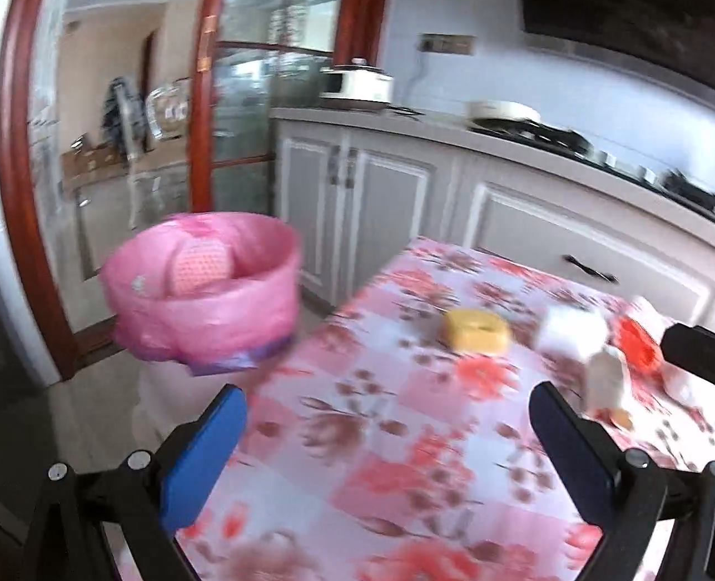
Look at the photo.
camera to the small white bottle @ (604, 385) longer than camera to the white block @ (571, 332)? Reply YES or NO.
NO
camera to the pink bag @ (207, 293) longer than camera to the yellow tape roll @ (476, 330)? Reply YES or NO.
NO
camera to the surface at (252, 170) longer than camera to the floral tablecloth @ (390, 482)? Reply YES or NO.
YES
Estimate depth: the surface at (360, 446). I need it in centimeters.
25 centimeters
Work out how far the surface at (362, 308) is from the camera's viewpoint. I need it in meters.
0.41 meters
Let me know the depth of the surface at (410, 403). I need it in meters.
0.29 meters
